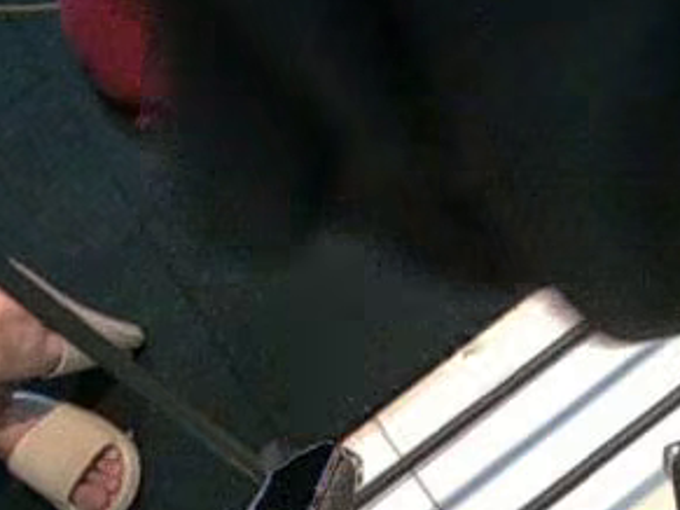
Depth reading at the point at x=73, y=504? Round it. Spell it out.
one hundred centimetres
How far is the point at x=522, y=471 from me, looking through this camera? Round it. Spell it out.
eighty-six centimetres
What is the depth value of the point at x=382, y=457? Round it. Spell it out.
ninety-two centimetres
